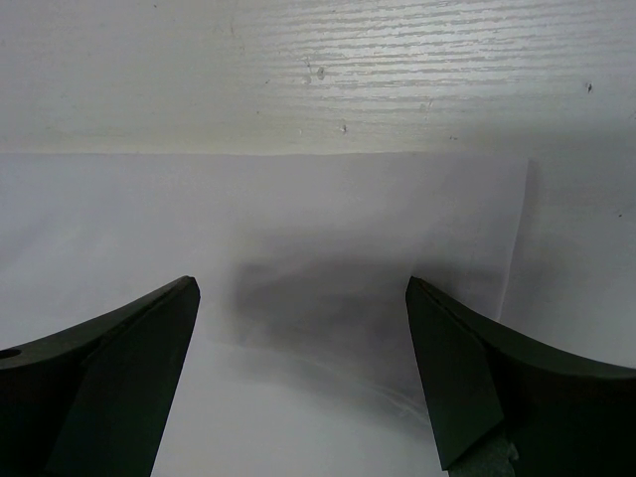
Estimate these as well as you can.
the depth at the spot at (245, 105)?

Approx. 16.2 cm.

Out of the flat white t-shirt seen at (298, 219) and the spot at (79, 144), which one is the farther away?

The spot at (79, 144).

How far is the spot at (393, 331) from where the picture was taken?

Approx. 17.0 cm.

